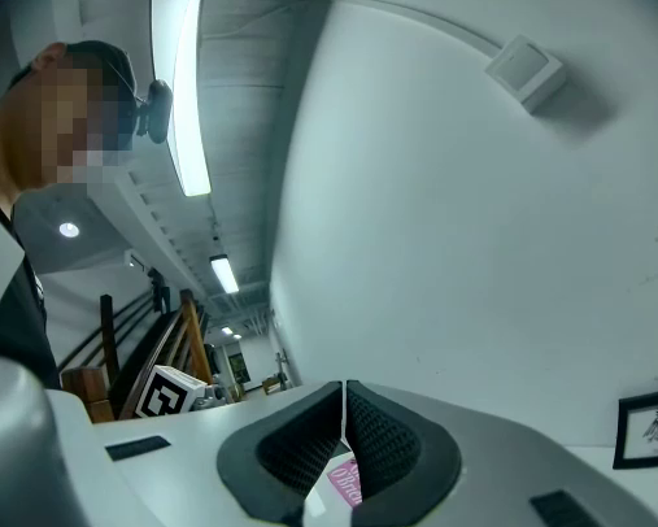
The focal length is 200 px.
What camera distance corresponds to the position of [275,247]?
6.441 feet

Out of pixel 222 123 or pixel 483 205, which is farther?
pixel 222 123

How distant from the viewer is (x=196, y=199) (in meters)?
1.585

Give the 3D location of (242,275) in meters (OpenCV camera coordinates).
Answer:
(-1.493, 0.191, 3.231)

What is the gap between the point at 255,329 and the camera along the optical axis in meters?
4.048

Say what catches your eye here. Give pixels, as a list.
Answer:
- pink book (347, 482)

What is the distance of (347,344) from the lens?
881 millimetres

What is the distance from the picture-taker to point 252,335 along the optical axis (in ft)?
13.798

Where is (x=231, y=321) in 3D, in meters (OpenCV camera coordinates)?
(-2.062, 1.173, 3.794)

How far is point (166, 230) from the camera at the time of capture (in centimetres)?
170.9

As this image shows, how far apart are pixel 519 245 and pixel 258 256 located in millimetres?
3020

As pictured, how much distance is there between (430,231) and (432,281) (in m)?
0.110

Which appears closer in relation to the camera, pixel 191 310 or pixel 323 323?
pixel 323 323

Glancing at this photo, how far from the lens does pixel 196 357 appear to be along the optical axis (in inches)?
84.00

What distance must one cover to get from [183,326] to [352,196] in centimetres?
250.7

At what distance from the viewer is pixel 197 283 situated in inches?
108.47

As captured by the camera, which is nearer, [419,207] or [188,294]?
[419,207]

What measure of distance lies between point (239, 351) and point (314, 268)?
4020 millimetres
